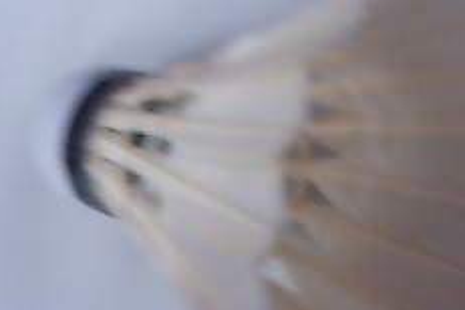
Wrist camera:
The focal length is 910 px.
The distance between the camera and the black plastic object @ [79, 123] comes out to 0.159 meters.
